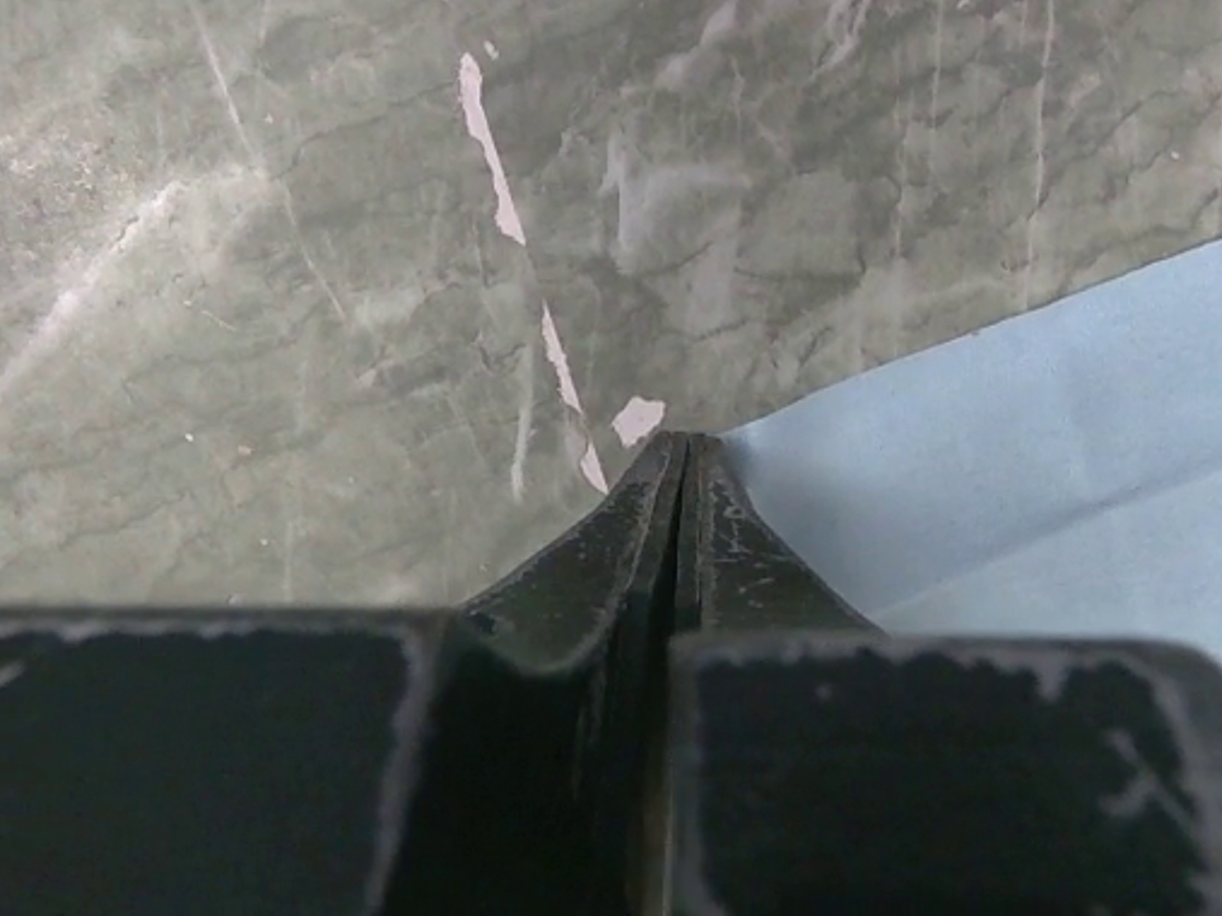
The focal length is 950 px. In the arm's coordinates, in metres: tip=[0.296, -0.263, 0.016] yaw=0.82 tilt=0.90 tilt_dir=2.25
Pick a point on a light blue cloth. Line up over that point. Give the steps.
Light blue cloth: at (1167, 456)
Going straight down, the gripper lands at: (729, 458)
Offset right in the picture ≈ 0.078 m
Offset up in the picture ≈ -0.001 m
Picture right, in the arm's axes = (cos(yaw), sin(yaw)) = (cos(0.82), sin(0.82)) = (0.682, 0.731)
Picture up, in the arm's axes = (-sin(yaw), cos(yaw)) = (-0.731, 0.682)
Move = offset right · picture right + offset up · picture up = 0.078 · (0.682, 0.731) + (-0.001) · (-0.731, 0.682) = (0.054, 0.056) m
Target = tip + move = (0.296, -0.263) + (0.054, 0.056) = (0.350, -0.207) m
Distance to move = √(0.054² + 0.056²) = 0.078 m
Lined up before moving (within 0.02 m)? 0.078 ≥ 0.02, so no
